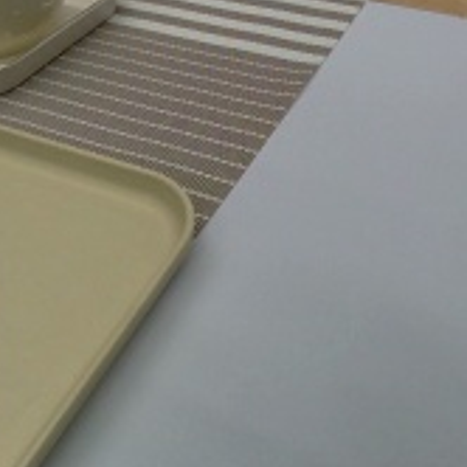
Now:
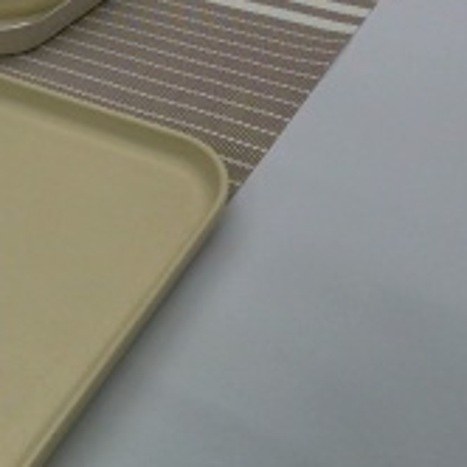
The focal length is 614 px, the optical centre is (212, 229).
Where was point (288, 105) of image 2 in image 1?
[257, 137]
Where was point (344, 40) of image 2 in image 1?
[311, 71]
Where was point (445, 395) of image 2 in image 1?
[405, 421]
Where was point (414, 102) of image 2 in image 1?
[379, 130]
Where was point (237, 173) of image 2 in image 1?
[205, 206]
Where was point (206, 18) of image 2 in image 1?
[178, 53]
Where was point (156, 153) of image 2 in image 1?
[126, 190]
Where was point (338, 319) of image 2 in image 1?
[302, 349]
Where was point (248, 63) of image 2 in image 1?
[218, 97]
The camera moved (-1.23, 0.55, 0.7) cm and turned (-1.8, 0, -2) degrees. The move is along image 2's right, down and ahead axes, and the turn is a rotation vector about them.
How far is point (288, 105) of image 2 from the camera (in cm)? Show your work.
Same point in image 1: (257, 137)
Lens distortion: small
Corrected for the turn = (257, 137) rotated by (1.8, 0, 2) degrees = (261, 119)
Shift in x = 261 - 288 = -27 px
Pixels from centre = 261 - 212 = 49 px
Depth = (focal length * move right - pixels from centre * move ahead) / shift = (614 * (-1.23) - 49 * 0.7) / (-27) = (-755.22 - 34.3) / (-27) = -789.52 / (-27) = 29.2 cm
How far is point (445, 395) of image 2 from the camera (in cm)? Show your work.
Same point in image 1: (405, 421)
Lens distortion: small
Corrected for the turn = (405, 421) rotated by (1.8, 0, 2) degrees = (397, 407)
Shift in x = 397 - 445 = -48 px
Pixels from centre = 397 - 212 = 185 px
Depth = (focal length * move right - pixels from centre * move ahead) / shift = (614 * (-1.23) - 185 * 0.7) / (-48) = (-755.22 - 129.5) / (-48) = -884.72 / (-48) = 18.4 cm
